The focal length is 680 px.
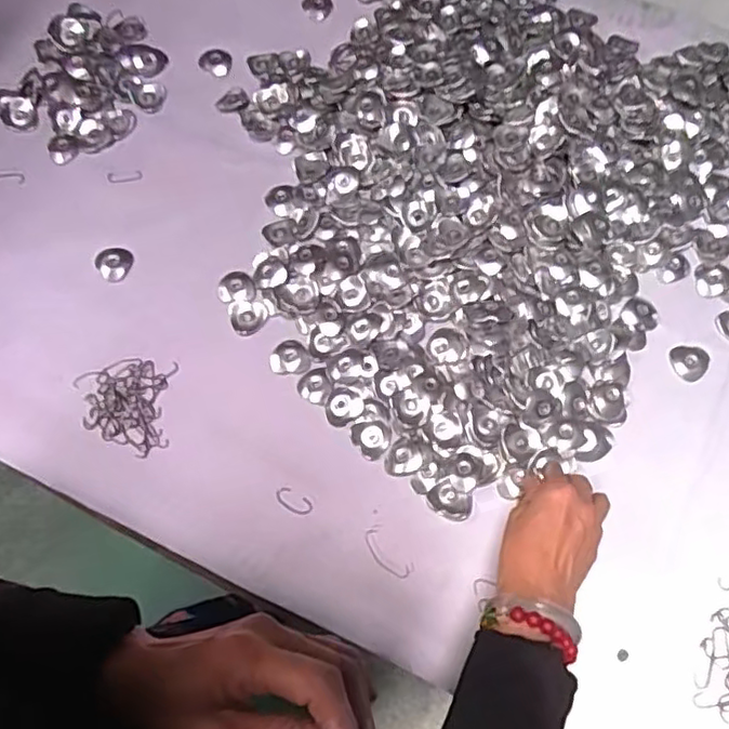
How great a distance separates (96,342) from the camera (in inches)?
26.08

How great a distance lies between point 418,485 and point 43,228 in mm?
452

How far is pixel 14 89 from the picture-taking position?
0.76 meters

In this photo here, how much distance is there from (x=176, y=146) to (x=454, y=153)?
29.7cm

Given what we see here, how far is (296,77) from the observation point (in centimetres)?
76.3

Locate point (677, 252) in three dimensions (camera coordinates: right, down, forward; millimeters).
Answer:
(312, -111, 651)

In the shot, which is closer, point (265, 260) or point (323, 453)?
point (323, 453)

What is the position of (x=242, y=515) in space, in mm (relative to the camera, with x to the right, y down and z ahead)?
(-103, 131, 595)

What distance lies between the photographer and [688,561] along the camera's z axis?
545 mm

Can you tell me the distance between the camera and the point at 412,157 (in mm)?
696

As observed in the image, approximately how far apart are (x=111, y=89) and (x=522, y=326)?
504 millimetres

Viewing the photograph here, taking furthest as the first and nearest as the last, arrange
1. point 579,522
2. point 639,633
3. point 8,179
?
1. point 8,179
2. point 639,633
3. point 579,522

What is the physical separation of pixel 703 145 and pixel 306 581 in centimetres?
59.3

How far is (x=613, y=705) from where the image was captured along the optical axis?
0.51 meters

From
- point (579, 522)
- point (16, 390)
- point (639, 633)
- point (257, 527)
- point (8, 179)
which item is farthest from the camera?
point (8, 179)

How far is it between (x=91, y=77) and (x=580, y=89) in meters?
0.52

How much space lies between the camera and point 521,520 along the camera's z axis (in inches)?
18.22

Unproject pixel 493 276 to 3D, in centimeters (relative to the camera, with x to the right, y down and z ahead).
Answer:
(12.5, -8.3, 64.2)

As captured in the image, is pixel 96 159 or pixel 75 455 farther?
pixel 96 159

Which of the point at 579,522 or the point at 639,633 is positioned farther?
the point at 639,633

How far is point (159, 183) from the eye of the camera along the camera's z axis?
0.74 metres

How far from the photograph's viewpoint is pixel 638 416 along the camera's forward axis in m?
0.60

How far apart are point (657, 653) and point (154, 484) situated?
0.45 meters
